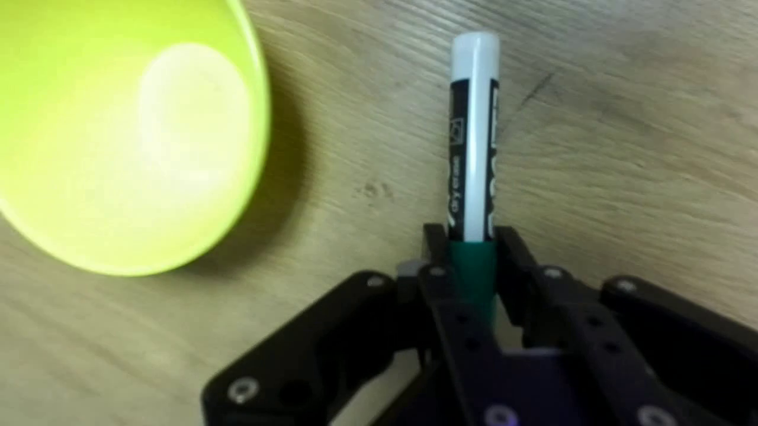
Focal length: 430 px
[INFO] the marker at 475,74 width (real): 1.6 centimetres.
[INFO] the marker at 475,74 size along longest axis: 7.6 centimetres.
[INFO] the marker at 475,74 vs the bowl farther: The bowl.
